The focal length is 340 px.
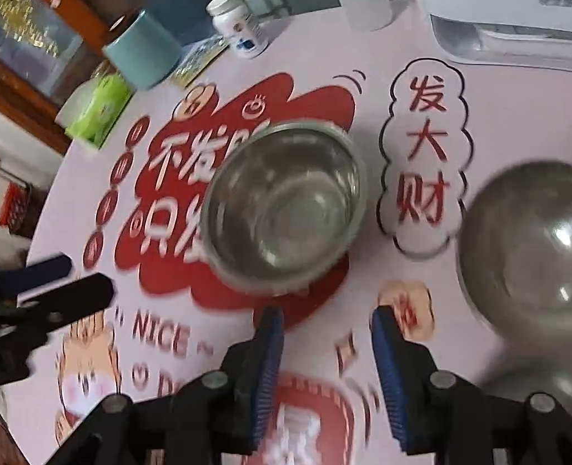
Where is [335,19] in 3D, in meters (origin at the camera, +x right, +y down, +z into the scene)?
(0.061, -0.298, 0.404)

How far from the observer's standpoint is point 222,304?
31.8cm

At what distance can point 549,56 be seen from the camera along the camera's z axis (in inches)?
8.79

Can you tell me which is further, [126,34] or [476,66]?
[126,34]

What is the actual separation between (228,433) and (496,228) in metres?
0.19

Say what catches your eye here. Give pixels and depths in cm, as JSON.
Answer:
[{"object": "green tissue pack", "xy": [101, 111], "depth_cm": 53.6}, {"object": "teal cup", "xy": [143, 53], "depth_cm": 48.6}, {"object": "white pill bottle", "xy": [240, 25], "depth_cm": 39.2}]

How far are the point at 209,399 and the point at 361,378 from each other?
7.66 inches

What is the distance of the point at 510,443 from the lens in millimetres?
56

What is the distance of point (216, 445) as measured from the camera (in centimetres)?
6.4

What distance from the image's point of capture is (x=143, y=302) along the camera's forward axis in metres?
0.37

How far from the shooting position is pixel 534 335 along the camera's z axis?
14.9cm

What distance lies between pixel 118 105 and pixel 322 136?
0.48 metres

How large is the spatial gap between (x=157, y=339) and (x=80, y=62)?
95.0 cm

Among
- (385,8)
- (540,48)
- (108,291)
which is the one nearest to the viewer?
(108,291)

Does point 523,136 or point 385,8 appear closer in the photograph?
point 523,136

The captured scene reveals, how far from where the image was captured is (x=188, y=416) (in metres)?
0.07

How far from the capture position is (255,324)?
0.966 ft

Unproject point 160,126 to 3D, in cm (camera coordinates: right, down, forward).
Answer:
(-19.6, -15.9, 48.0)
